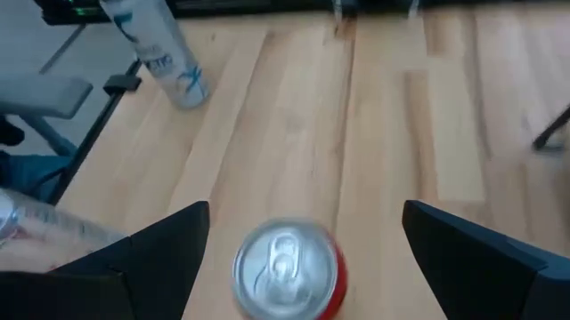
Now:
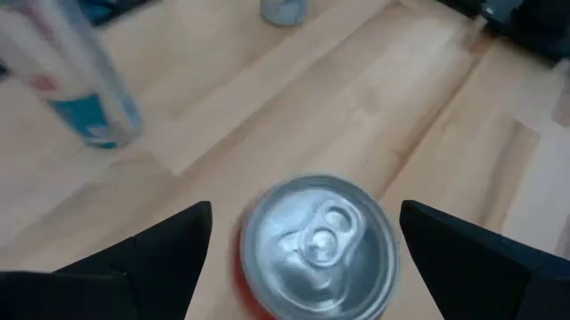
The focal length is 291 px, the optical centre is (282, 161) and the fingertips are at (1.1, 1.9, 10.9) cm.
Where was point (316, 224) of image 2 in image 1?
[275, 255]
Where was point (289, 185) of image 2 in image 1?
[254, 235]
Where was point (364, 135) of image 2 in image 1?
[302, 149]
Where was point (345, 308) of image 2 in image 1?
[314, 297]
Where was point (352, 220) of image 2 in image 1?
[296, 241]
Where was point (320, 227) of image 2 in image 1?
[279, 254]
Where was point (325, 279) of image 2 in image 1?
[294, 287]
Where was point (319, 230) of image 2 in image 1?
[279, 258]
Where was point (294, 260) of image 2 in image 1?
[271, 284]
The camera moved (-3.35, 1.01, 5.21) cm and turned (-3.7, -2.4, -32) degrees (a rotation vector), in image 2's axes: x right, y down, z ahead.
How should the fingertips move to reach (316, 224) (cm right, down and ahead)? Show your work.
In image 1: (275, 255)
Lens distortion: small
Without the rotation = (275, 255) rotated by (3.7, 2.4, 32) degrees = (244, 221)
Parallax in x = 244 - 316 = -72 px
Pixels from centre = 244 - 282 = -38 px
Depth = (focal length * move right - pixels from centre * move ahead) / parallax = (291 * (-3.35) - (-38) * 5.21) / (-72) = (-974.85 - (-197.98)) / (-72) = -776.87 / (-72) = 10.8 cm
Right of the camera = (x - centre x) * depth / focal length = (316 - 282) * 10.8 / 291 = 1.3 cm
Down from the camera = (y - centre y) * depth / focal length = (224 - 161) * 10.8 / 291 = 2.3 cm
From the fingertips = (right, down, depth) - fingertips = (1.3, 2.3, 10.8) - (1.1, 1.9, 10.9) = (0.2, 0.4, -0.1) cm
Between the fingers? yes
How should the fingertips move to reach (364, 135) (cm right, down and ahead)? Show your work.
In image 1: (302, 149)
Lens distortion: small
Without the rotation = (302, 149) rotated by (3.7, 2.4, 32) degrees = (322, 147)
Parallax in x = 322 - 364 = -42 px
Pixels from centre = 322 - 282 = 40 px
Depth = (focal length * move right - pixels from centre * move ahead) / parallax = (291 * (-3.35) - 40 * 5.21) / (-42) = (-974.85 - 208.4) / (-42) = -1183.25 / (-42) = 28.2 cm
Right of the camera = (x - centre x) * depth / focal length = (364 - 282) * 28.2 / 291 = 7.9 cm
Down from the camera = (y - centre y) * depth / focal length = (135 - 161) * 28.2 / 291 = -2.5 cm
From the fingertips = (right, down, depth) - fingertips = (7.9, -2.5, 28.2) - (1.1, 1.9, 10.9) = (6.8, -4.4, 17.3) cm
Between the fingers? no
